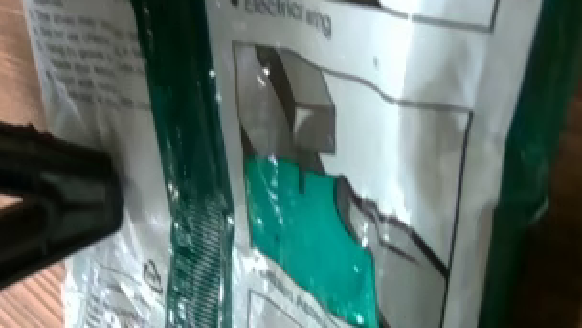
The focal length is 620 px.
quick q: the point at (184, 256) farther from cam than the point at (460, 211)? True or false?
True

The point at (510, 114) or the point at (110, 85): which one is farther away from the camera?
point at (110, 85)

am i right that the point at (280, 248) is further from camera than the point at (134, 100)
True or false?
False

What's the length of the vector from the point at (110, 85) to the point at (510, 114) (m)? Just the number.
0.089

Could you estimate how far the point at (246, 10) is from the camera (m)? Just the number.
0.094

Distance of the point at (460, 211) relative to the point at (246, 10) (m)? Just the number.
0.045

